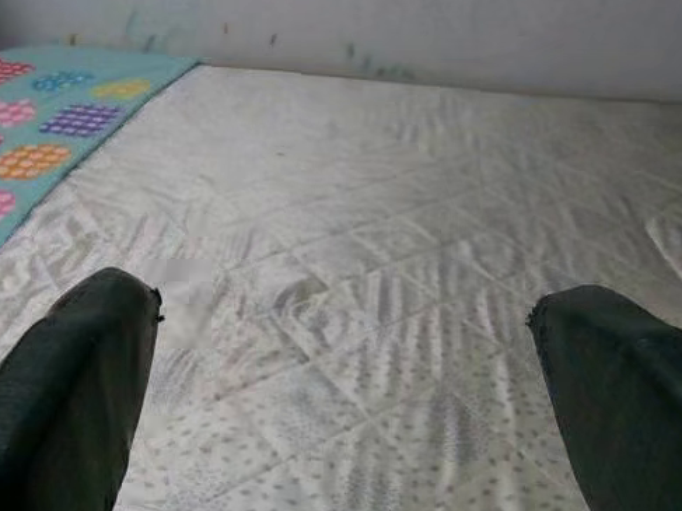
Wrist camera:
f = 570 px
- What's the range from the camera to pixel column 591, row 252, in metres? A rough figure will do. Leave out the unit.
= 0.80
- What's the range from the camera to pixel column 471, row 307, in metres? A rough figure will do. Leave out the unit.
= 0.69
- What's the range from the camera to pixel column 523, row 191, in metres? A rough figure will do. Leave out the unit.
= 0.93
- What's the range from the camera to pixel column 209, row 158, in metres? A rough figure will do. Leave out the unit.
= 0.95
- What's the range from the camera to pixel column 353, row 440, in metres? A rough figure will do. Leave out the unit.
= 0.52
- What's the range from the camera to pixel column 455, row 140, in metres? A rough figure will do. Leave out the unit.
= 1.07
